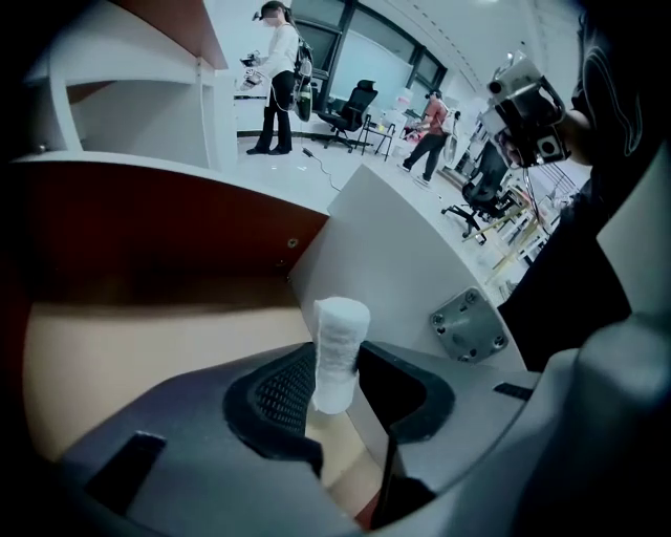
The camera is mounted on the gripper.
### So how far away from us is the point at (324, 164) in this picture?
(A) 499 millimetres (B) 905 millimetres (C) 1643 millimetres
(C) 1643 millimetres

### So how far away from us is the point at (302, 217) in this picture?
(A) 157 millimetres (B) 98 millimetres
(A) 157 millimetres

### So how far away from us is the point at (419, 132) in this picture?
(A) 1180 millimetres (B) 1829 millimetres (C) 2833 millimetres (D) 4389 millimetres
(C) 2833 millimetres

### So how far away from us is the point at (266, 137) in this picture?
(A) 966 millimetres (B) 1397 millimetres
(B) 1397 millimetres

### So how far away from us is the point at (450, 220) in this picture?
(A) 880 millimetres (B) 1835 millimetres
(B) 1835 millimetres

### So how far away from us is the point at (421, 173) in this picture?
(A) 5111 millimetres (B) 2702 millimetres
(B) 2702 millimetres

